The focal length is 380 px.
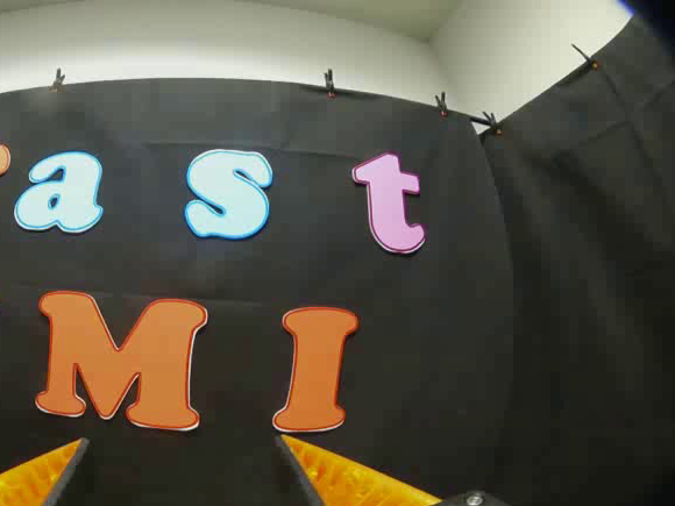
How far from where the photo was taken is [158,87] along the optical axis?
804 mm

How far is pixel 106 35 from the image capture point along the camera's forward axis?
4.346 ft

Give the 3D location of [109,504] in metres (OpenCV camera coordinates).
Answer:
(-0.421, 0.634, 0.521)

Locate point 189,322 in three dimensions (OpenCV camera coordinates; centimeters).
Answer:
(-28.7, 15.8, 67.7)

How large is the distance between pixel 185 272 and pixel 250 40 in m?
1.570

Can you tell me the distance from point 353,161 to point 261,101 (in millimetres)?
288

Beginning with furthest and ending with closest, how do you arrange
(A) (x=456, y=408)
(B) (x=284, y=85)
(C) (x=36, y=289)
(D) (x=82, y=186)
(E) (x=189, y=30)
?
(E) (x=189, y=30) > (B) (x=284, y=85) > (A) (x=456, y=408) > (D) (x=82, y=186) > (C) (x=36, y=289)

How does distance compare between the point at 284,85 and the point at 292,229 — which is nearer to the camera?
the point at 292,229

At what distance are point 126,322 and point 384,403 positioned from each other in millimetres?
592

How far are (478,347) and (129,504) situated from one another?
0.914 meters

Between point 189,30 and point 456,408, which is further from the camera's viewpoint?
point 189,30

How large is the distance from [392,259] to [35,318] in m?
0.806

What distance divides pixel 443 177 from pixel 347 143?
11.29 inches

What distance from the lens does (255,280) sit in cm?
74.7

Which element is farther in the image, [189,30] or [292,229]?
[189,30]

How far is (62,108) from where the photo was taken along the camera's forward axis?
2.288 ft

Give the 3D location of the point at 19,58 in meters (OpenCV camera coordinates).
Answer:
(-1.354, -1.162, 1.072)

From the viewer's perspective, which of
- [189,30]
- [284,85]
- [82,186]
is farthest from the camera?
[189,30]

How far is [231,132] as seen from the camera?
829 mm

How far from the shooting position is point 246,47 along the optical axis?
156.5 centimetres

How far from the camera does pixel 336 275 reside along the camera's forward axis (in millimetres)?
810

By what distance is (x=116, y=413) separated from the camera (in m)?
0.584

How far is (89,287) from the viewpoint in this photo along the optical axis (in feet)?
2.043
